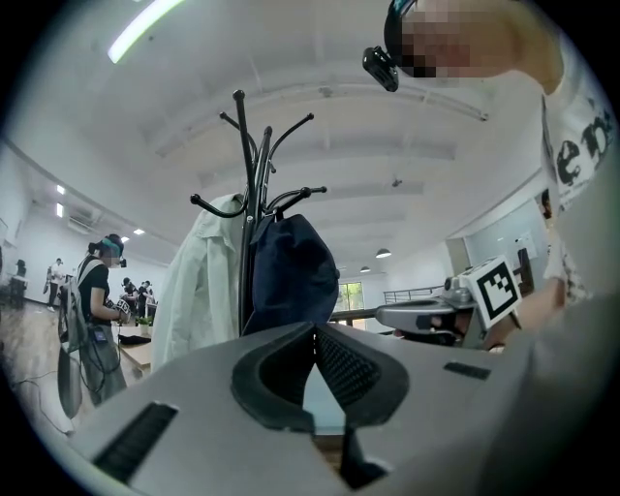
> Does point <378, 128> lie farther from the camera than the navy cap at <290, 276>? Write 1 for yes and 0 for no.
1
